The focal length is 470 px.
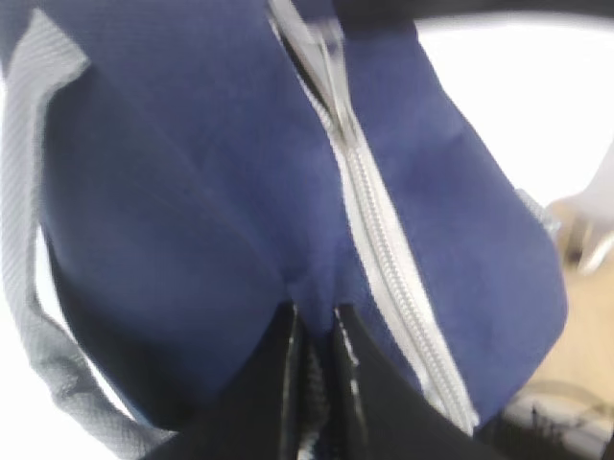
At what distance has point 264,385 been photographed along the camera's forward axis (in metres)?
0.080

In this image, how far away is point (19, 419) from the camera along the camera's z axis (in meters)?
0.270

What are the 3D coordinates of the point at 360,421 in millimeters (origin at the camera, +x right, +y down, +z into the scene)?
(8, 30, 70)

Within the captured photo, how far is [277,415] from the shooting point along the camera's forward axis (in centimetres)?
7.1

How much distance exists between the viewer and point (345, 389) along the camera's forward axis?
0.269 feet

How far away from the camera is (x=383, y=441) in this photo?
6.4cm

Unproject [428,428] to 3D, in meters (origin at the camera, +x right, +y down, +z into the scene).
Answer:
(0.017, 0.030, 0.067)

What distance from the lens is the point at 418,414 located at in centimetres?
7.2

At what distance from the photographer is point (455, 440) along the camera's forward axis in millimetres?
65

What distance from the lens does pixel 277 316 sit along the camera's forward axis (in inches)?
4.24

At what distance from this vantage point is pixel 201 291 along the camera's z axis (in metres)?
0.124

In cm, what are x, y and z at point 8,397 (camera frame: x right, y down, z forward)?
(-17.1, 10.5, 27.2)
